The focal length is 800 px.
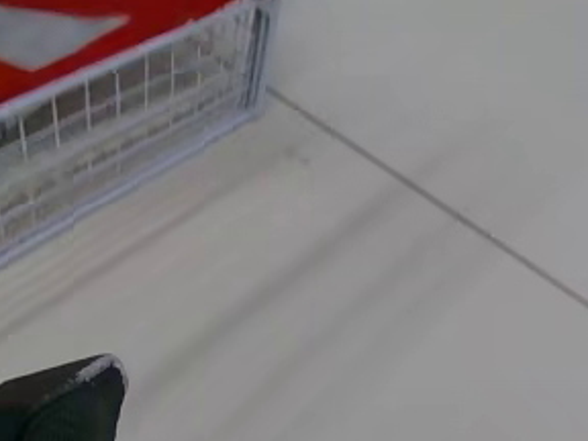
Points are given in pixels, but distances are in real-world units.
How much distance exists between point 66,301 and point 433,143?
6.60 inches

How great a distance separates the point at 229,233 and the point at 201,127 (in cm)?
5.3

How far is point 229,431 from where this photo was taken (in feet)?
0.77

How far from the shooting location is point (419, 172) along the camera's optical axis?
32.9cm

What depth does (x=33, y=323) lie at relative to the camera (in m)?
0.25

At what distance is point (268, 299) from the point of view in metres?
0.27

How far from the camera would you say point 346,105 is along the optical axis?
0.35 meters

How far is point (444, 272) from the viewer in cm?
29.5

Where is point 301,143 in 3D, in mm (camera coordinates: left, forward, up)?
(-4, 329, 30)

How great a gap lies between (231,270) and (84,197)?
0.193 feet

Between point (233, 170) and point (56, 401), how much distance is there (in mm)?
235

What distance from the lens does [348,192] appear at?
0.32m

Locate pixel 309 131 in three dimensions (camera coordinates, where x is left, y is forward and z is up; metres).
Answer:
(-0.007, 0.334, 0.036)

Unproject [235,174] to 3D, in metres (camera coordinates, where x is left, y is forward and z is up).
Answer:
(0.021, 0.310, 0.017)

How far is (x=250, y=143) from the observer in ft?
1.06

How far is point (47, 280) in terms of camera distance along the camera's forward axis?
26.2cm

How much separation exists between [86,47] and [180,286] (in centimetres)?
8.4
